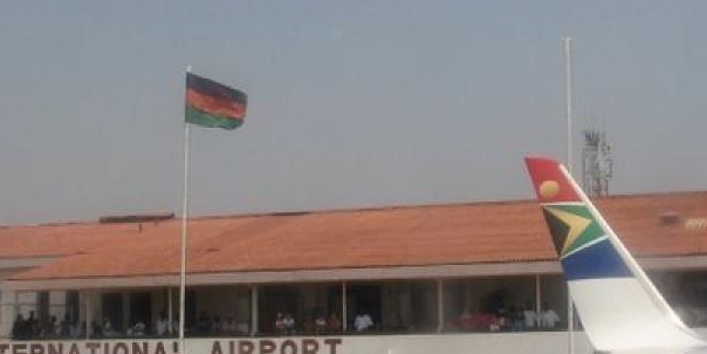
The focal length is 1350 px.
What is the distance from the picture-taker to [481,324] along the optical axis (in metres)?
26.9

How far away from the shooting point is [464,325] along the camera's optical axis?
90.5ft

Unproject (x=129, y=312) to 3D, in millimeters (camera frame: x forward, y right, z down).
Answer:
(32977, -5442, 3287)

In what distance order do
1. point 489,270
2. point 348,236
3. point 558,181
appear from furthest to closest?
1. point 348,236
2. point 489,270
3. point 558,181

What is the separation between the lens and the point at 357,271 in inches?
1086

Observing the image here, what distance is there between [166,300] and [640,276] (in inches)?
855

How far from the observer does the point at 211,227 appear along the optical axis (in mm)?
36247

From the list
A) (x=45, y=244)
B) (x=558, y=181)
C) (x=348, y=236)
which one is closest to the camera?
(x=558, y=181)

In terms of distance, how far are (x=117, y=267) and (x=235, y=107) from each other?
603 cm

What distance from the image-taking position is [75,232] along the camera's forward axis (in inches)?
1531

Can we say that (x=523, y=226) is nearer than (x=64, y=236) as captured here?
Yes

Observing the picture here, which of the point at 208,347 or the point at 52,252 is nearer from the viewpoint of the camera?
the point at 208,347

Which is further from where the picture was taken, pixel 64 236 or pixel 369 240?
pixel 64 236

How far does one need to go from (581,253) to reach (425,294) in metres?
17.5

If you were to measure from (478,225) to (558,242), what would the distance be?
1857cm

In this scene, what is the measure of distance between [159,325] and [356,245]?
4.69 meters

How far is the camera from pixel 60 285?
31122mm

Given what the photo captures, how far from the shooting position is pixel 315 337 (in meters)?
27.2

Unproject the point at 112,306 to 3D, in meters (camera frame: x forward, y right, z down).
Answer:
(33.28, -5.89, 3.17)

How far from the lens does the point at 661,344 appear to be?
37.8 ft

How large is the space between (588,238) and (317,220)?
23.1 meters

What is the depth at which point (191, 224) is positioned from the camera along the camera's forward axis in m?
37.3

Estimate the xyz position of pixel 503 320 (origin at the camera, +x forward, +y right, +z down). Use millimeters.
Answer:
(26855, 3006, 2867)
